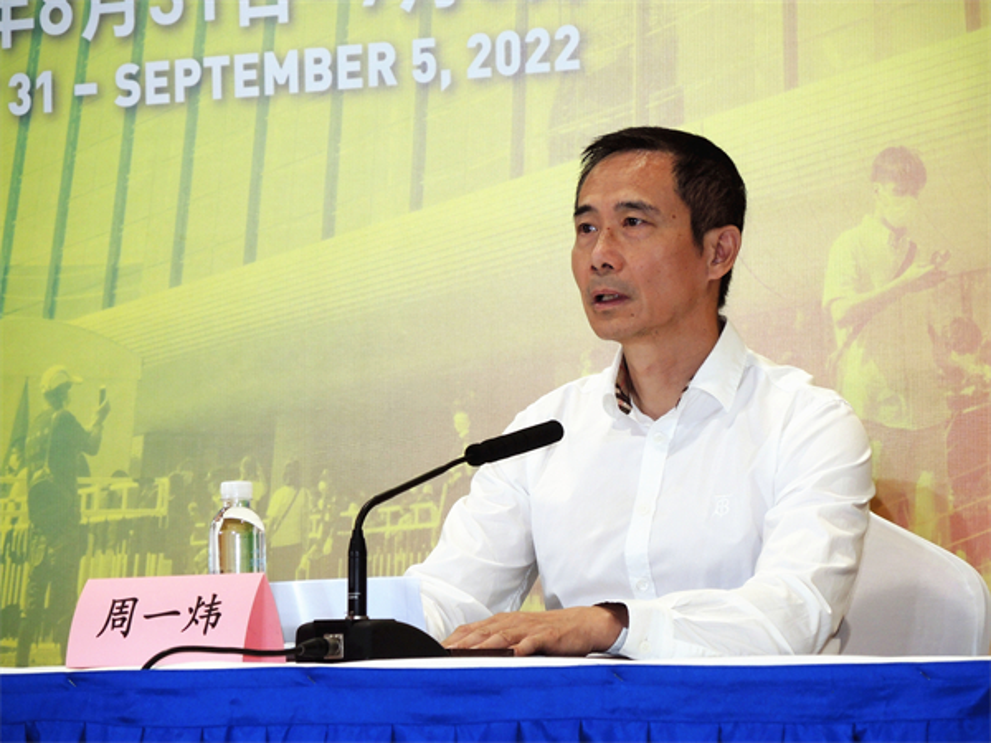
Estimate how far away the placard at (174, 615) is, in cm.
444.3
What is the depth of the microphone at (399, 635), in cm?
446.6
